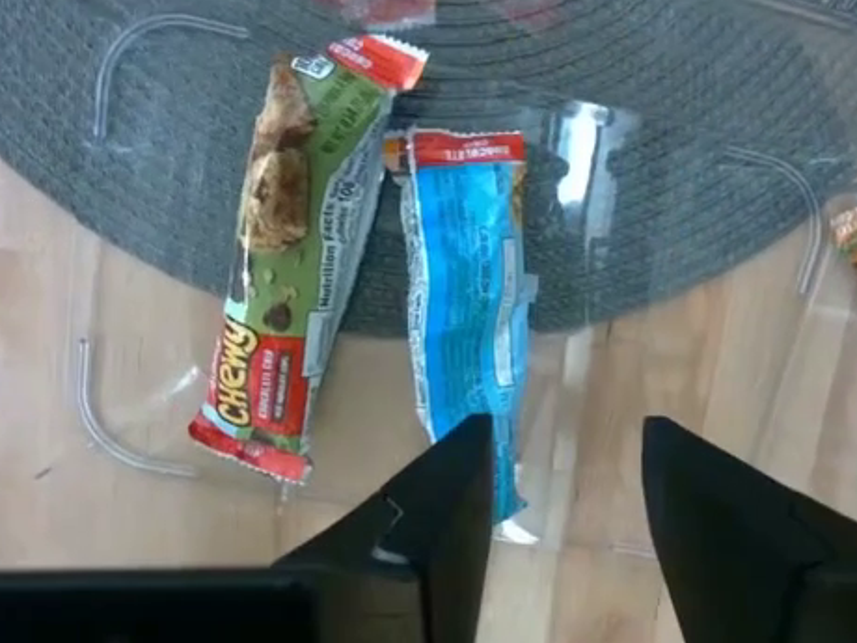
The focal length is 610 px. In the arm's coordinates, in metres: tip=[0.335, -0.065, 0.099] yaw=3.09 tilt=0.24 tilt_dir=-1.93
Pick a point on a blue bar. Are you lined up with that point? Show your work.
Blue bar: pixel (468, 312)
Spot straight below the gripper: (532, 373)
Gap right in the image ~ -0.019 m
Gap up in the image ~ 0.019 m
Image right, in the arm's axes = (cos(yaw), sin(yaw)) = (cos(3.09), sin(3.09)) = (-0.999, 0.052)
Image up, in the arm's axes = (-sin(yaw), cos(yaw)) = (-0.052, -0.999)
Move = gap right * image right + gap up * image up = -0.019 * (-0.999, 0.052) + 0.019 * (-0.052, -0.999) = (0.018, -0.020) m
New position = tip + move = (0.335, -0.065) + (0.018, -0.020) = (0.353, -0.085) m
Distance to move = sqrt(0.018**2 + (-0.020)**2) = 0.027 m
Lined up (within 0.02 m)? 0.027 >= 0.02, so no
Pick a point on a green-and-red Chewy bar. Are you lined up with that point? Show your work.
Green-and-red Chewy bar: pixel (295, 258)
Spot straight below the gripper: (532, 373)
Gap right in the image ~ -0.065 m
Gap up in the image ~ 0.034 m
Image right, in the arm's axes = (cos(yaw), sin(yaw)) = (cos(3.09), sin(3.09)) = (-0.999, 0.052)
Image up, in the arm's axes = (-sin(yaw), cos(yaw)) = (-0.052, -0.999)
Move = gap right * image right + gap up * image up = -0.065 * (-0.999, 0.052) + 0.034 * (-0.052, -0.999) = (0.063, -0.037) m
New position = tip + move = (0.335, -0.065) + (0.063, -0.037) = (0.398, -0.102) m
Distance to move = sqrt(0.063**2 + (-0.037)**2) = 0.073 m
Lined up (within 0.02 m)? 0.073 >= 0.02, so no
